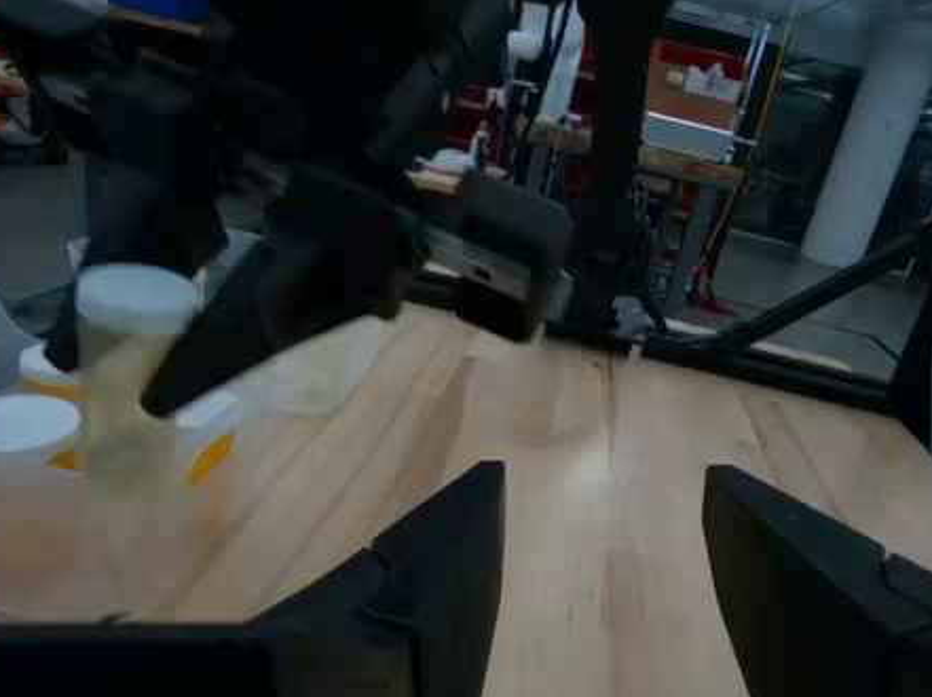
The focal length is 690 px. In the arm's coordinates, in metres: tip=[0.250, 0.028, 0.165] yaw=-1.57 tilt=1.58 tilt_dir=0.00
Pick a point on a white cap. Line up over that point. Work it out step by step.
White cap: pixel (136, 298)
Where the gripper would land: below the picture
Offset right in the picture ≈ -0.119 m
Offset up in the picture ≈ 0.075 m
Picture right, in the arm's axes = (cos(yaw), sin(yaw)) = (cos(-1.57), sin(-1.57)) = (0.001, -1.000)
Picture up, in the arm's axes = (-sin(yaw), cos(yaw)) = (1.000, 0.001)
Move = offset right × picture right + offset up × picture up = -0.119 × (0.001, -1.000) + 0.075 × (1.000, 0.001) = (0.075, 0.119) m
Target = tip + move = (0.250, 0.028) + (0.075, 0.119) = (0.325, 0.147) m
Distance to move = √(0.075² + 0.119²) = 0.141 m
Lined up before the move (within 0.02 m)? 0.141 ≥ 0.02, so no
